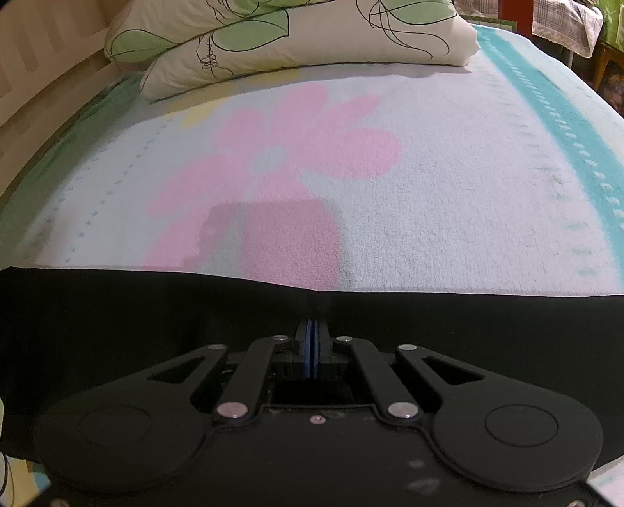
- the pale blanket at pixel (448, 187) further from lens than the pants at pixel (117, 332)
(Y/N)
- Y
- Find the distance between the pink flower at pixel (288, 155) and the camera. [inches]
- 10 inches
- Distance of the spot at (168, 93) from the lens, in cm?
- 44 centimetres
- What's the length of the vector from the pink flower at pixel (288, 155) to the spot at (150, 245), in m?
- 0.15 metres
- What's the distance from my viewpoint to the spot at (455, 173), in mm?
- 209 millimetres
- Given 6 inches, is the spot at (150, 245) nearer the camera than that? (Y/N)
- N
